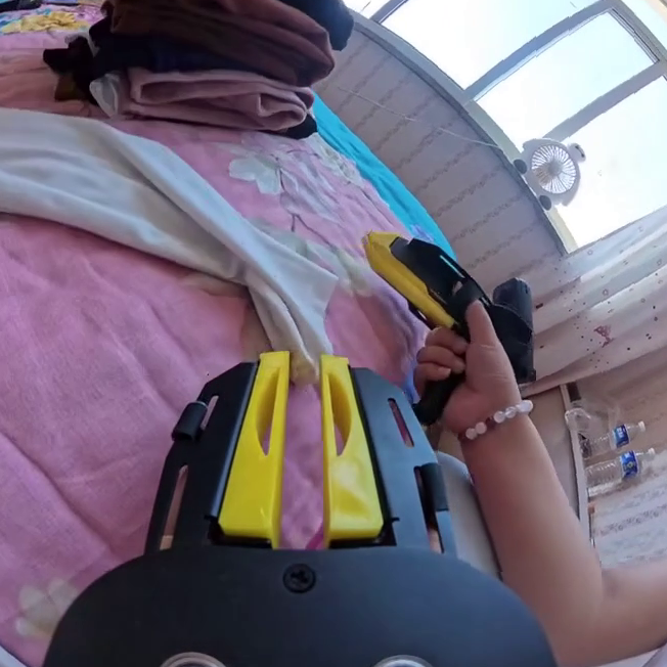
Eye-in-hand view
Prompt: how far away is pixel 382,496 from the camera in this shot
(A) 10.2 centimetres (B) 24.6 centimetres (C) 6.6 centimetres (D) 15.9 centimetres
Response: C

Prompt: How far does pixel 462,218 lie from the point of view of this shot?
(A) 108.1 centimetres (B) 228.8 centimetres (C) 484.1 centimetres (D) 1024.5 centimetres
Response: A

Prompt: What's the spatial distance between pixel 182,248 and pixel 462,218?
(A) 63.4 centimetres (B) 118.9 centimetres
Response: B

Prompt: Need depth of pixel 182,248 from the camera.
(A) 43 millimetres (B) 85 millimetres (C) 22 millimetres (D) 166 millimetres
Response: D

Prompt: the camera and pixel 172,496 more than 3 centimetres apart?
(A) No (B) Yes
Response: B

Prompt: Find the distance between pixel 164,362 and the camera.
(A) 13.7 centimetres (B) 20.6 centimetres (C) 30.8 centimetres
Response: A

